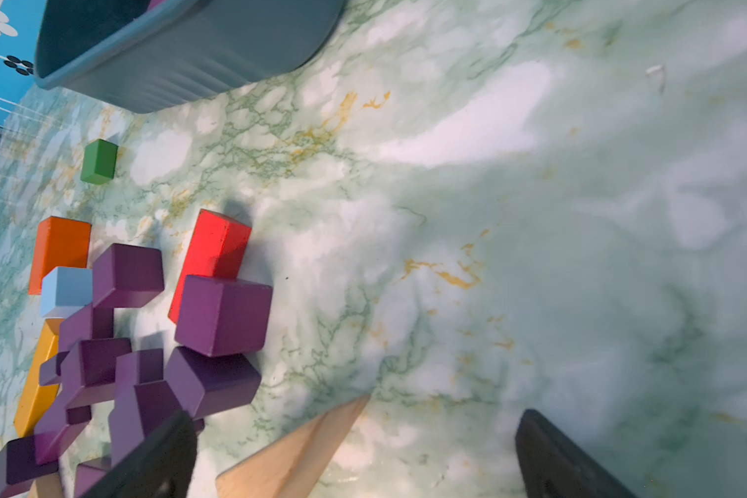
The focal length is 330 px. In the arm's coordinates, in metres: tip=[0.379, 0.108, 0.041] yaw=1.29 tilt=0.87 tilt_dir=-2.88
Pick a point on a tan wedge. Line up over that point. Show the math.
Tan wedge: pixel (291, 463)
Spot straight below the gripper: (393, 408)
Offset right in the picture ≈ -0.023 m
Offset up in the picture ≈ -0.013 m
Picture right, in the arm's axes = (cos(yaw), sin(yaw)) = (cos(1.29), sin(1.29)) = (0.277, 0.961)
Picture up, in the arm's axes = (-sin(yaw), cos(yaw)) = (-0.961, 0.277)
Move = offset right × picture right + offset up × picture up = -0.023 × (0.277, 0.961) + (-0.013) × (-0.961, 0.277) = (0.006, -0.026) m
New position = tip + move = (0.379, 0.108) + (0.006, -0.026) = (0.385, 0.082) m
Length of the move = √(0.006² + (-0.026)²) = 0.027 m
Lined up already (within 0.02 m)? 0.027 ≥ 0.02, so no
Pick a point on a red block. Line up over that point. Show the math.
Red block: pixel (214, 252)
Spot straight below the gripper: (393, 408)
Offset right in the picture ≈ -0.089 m
Offset up in the picture ≈ 0.061 m
Picture right, in the arm's axes = (cos(yaw), sin(yaw)) = (cos(1.29), sin(1.29)) = (0.277, 0.961)
Picture up, in the arm's axes = (-sin(yaw), cos(yaw)) = (-0.961, 0.277)
Move = offset right × picture right + offset up × picture up = -0.089 × (0.277, 0.961) + 0.061 × (-0.961, 0.277) = (-0.083, -0.069) m
New position = tip + move = (0.379, 0.108) + (-0.083, -0.069) = (0.296, 0.039) m
Length of the move = √((-0.083)² + (-0.069)²) = 0.108 m
Lined up already (within 0.02 m)? 0.108 ≥ 0.02, so no
